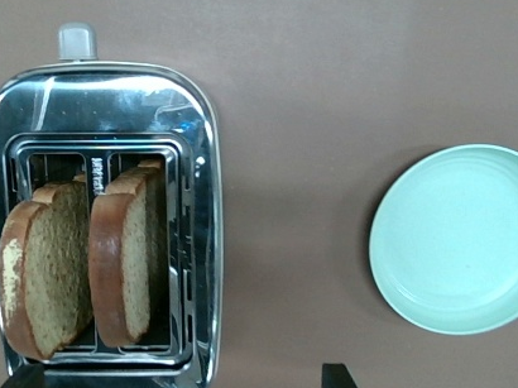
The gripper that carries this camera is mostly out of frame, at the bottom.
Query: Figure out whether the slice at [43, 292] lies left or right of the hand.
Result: Left
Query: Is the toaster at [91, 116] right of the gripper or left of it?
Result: Left
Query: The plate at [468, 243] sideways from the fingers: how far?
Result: 27.2 centimeters right
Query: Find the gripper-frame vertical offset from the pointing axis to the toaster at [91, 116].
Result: 9.6 centimeters up
